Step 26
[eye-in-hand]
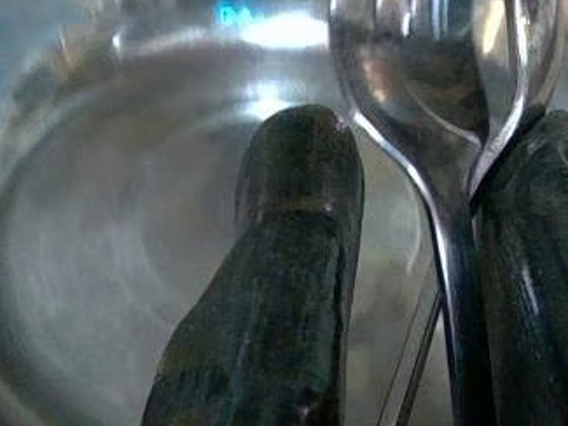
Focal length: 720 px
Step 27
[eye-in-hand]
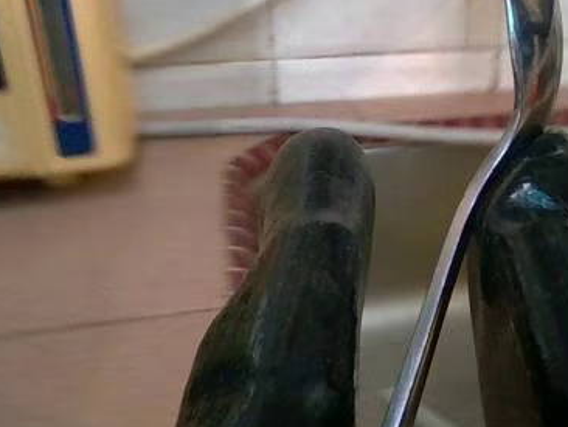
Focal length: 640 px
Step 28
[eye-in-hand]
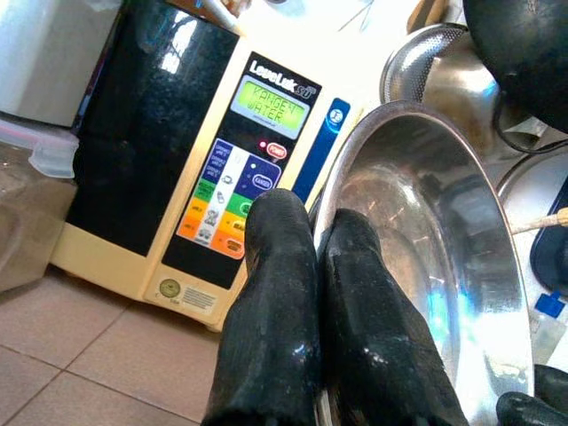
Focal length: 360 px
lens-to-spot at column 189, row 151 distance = 32.9 cm.
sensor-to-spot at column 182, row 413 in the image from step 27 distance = 6.4 cm.
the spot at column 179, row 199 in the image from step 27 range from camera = 34.3 cm.
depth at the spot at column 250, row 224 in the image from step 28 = 9.8 cm.
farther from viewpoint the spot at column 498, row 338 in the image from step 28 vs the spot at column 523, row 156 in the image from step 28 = The spot at column 523, row 156 in the image from step 28.
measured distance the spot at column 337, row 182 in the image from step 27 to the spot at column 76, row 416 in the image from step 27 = 15.4 cm.
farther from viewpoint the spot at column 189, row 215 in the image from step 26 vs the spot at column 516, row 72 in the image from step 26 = The spot at column 189, row 215 in the image from step 26.
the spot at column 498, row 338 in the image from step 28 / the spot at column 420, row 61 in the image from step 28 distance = 39.6 cm.
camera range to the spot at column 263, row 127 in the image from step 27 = 42.2 cm.
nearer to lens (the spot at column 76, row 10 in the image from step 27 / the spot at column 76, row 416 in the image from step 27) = The spot at column 76, row 416 in the image from step 27.
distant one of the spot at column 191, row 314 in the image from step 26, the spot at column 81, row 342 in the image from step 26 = The spot at column 81, row 342 in the image from step 26.
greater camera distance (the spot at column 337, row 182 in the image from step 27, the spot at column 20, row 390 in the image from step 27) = The spot at column 20, row 390 in the image from step 27.
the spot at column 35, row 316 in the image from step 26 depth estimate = 13.8 cm.
